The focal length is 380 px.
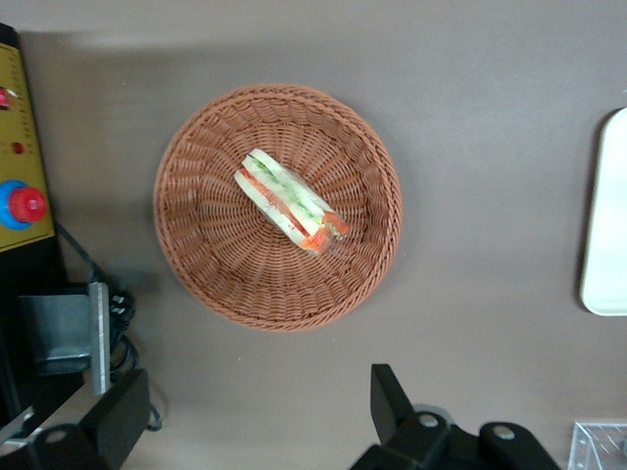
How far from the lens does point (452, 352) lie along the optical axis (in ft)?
1.759

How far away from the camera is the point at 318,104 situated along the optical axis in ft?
1.350

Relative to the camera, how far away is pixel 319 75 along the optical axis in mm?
459

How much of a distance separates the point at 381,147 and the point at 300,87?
0.360 ft

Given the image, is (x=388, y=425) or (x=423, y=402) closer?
(x=388, y=425)

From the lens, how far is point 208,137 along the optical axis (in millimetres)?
450

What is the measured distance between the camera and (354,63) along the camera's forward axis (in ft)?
1.490

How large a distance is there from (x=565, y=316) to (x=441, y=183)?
10.05 inches

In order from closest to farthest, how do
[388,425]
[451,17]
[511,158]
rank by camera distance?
[388,425]
[451,17]
[511,158]

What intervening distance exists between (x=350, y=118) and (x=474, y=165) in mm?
176

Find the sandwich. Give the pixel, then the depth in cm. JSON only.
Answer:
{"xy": [289, 199], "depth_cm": 39.3}

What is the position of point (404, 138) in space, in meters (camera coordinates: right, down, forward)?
(0.109, -0.126, 0.472)

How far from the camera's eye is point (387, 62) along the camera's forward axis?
452mm

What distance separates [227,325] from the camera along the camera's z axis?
0.544 m

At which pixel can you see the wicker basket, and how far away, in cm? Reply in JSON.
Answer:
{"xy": [195, 284], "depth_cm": 47.4}

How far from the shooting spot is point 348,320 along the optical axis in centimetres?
53.3

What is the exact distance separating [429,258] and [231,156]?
0.945 ft

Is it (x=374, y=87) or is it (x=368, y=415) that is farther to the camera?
(x=368, y=415)

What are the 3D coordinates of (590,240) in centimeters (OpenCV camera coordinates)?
(35.1, 0.0, 48.3)
